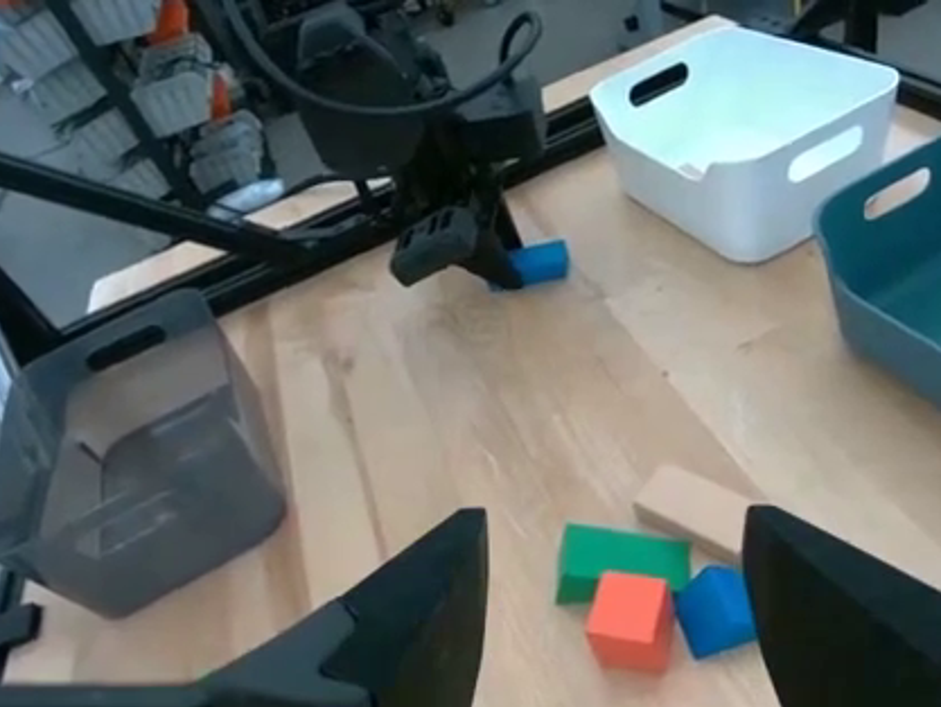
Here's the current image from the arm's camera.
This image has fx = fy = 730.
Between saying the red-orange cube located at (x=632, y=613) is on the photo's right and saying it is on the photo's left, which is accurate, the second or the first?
the first
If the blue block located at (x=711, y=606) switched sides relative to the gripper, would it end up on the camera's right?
no
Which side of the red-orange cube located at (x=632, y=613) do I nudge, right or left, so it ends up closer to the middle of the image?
right
